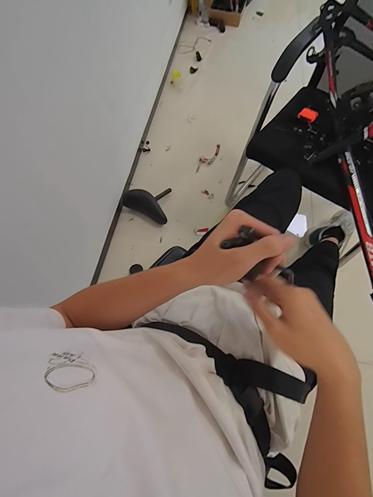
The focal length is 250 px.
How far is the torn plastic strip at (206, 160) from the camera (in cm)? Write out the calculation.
Endpoints: (219, 144), (196, 172)
True size ~ 20.3 cm
Apparent size = sqrt((219 - 196)**2 + (172 - 144)**2) = 36 px
Depth = focal length * true size / apparent size = 250 * 20.3 / 36 = 141.0 cm
